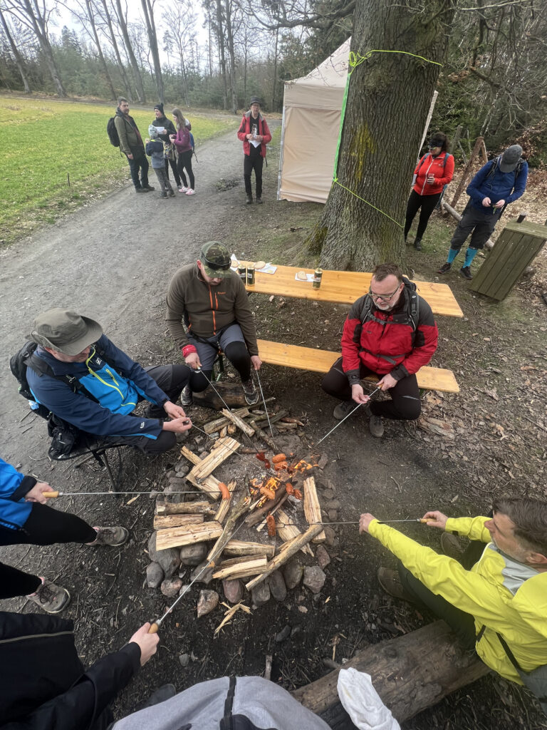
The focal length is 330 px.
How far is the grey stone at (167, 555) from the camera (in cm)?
278.1
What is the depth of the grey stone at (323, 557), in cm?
288.7
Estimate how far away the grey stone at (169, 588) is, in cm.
266.8
